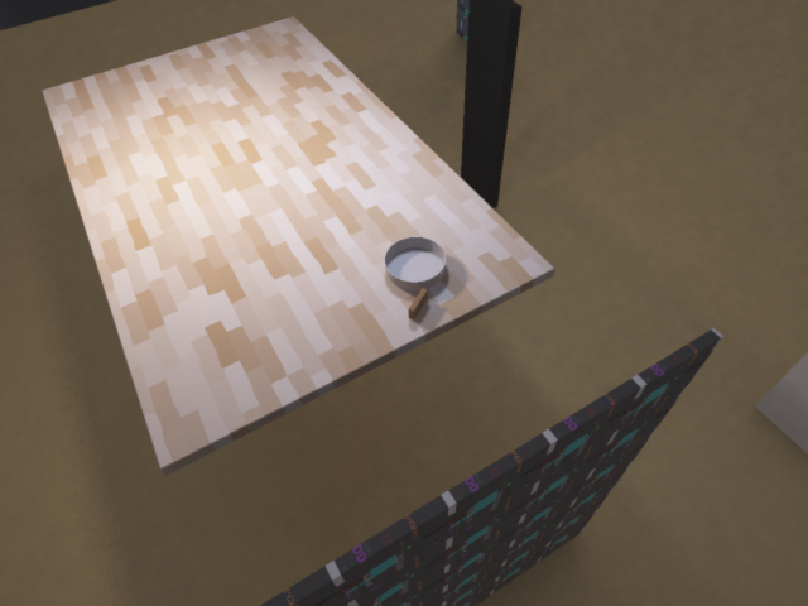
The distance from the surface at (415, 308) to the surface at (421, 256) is 17.2 centimeters.
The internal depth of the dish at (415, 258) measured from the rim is 3.1 centimeters.
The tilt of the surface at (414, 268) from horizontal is 0°.
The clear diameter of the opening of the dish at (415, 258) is 13.4 centimeters.
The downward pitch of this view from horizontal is 52°.
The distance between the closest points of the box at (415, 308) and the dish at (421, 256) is 1.5 centimeters.
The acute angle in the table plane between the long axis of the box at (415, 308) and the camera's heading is 31°.
